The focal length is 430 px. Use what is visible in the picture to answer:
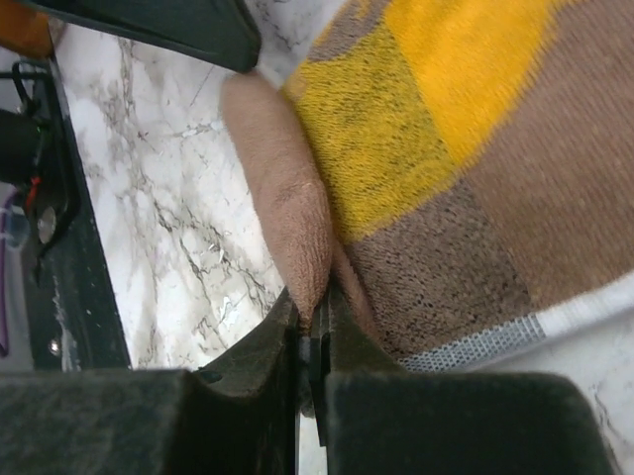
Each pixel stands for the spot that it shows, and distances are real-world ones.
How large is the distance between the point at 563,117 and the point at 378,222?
0.205ft

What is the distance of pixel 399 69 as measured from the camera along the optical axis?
147mm

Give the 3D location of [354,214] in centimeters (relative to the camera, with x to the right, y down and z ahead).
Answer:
(1.3, -0.8, 15.3)

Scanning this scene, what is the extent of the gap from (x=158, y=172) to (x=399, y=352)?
0.197 meters

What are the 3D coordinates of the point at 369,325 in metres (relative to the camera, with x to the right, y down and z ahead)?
(0.017, 0.028, 0.137)

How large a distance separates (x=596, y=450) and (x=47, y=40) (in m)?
0.550

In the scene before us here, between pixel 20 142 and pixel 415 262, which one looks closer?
pixel 415 262

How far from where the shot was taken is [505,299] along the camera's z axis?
0.118m

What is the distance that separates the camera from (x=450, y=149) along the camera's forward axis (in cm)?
13.3

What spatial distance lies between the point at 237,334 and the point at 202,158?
0.100m

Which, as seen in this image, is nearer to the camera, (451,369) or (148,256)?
(451,369)

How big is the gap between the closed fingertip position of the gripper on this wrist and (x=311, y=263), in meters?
0.018

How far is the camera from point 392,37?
149 mm

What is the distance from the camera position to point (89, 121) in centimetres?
35.4

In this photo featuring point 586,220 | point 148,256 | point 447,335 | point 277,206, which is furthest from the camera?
point 148,256

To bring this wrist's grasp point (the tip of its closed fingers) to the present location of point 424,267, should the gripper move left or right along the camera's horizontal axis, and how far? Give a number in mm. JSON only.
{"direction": "right", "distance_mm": 35}

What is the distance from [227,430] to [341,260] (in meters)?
0.102

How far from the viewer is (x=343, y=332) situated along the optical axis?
0.098m

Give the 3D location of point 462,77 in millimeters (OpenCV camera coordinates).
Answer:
(45, -50, 132)

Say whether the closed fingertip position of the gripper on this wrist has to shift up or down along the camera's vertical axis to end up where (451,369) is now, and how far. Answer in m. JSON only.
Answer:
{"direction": "down", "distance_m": 0.020}

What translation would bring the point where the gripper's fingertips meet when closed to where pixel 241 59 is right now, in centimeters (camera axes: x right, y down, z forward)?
(-2.7, -8.5, 1.1)

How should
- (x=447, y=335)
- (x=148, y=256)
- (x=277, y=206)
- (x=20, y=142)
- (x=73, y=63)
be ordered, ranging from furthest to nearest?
1. (x=73, y=63)
2. (x=20, y=142)
3. (x=148, y=256)
4. (x=277, y=206)
5. (x=447, y=335)

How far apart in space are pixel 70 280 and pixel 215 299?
0.590ft

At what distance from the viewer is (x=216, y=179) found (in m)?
0.227

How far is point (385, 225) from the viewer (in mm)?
144

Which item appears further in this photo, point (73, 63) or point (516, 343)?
point (73, 63)

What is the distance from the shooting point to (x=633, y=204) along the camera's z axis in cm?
10.1
